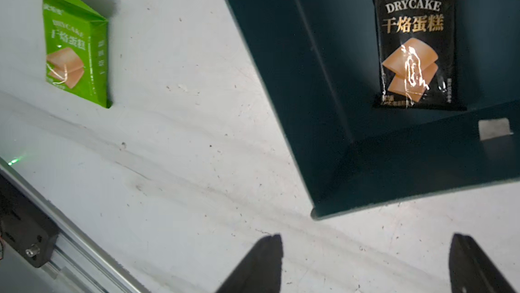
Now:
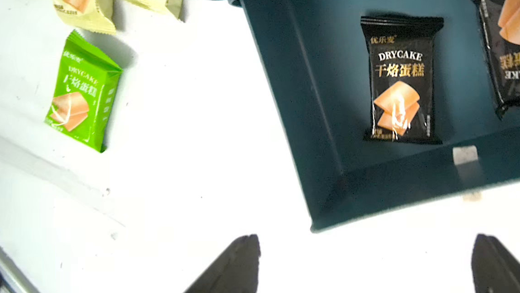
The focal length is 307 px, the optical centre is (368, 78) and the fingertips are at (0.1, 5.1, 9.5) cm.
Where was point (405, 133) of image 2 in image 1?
[421, 99]
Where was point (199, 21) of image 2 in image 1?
out of view
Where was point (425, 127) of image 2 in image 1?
[446, 92]
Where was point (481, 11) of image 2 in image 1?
out of view
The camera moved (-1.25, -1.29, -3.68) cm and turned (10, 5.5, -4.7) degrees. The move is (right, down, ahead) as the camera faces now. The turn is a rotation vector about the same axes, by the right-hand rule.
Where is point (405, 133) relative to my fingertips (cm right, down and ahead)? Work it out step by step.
In image 1: (421, 99)
Lens distortion: small, but non-square pixels can throw off triangulation
Depth by eye ≈ 21.0 cm
Right of the camera ≈ 2.5 cm
Down from the camera ≈ 3.5 cm
Offset = (right, down, depth) - fingertips = (2.5, 3.5, 21.0) - (0.1, 5.1, 9.5) = (2.4, -1.6, 11.5) cm
If I closed now, would that point be between the fingertips? no
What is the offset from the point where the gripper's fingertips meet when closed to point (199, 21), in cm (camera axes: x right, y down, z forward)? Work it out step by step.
In image 1: out of view, so can't triangulate
Depth by eye ≈ 24.1 cm
Right of the camera ≈ -13.3 cm
Down from the camera ≈ -4.2 cm
Offset = (right, down, depth) - fingertips = (-13.3, -4.2, 24.1) - (0.1, 5.1, 9.5) = (-13.4, -9.3, 14.6) cm
If I closed now, would that point be between the fingertips? no
